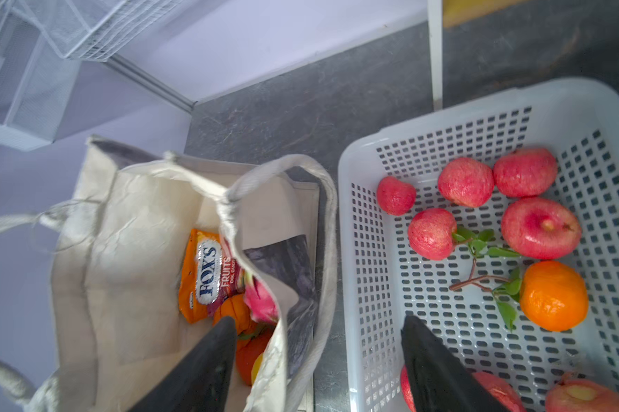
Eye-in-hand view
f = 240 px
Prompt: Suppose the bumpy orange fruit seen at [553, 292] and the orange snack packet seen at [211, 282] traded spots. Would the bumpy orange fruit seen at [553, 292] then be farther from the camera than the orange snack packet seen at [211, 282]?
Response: yes

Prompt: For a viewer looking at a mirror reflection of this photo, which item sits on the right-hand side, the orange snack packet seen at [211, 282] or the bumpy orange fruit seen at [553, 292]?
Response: the orange snack packet

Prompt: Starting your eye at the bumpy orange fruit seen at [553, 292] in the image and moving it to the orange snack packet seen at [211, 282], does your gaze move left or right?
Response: left

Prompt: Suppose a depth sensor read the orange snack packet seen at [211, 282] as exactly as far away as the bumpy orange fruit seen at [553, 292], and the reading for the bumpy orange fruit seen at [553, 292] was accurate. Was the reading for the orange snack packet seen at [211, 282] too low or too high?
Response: too low

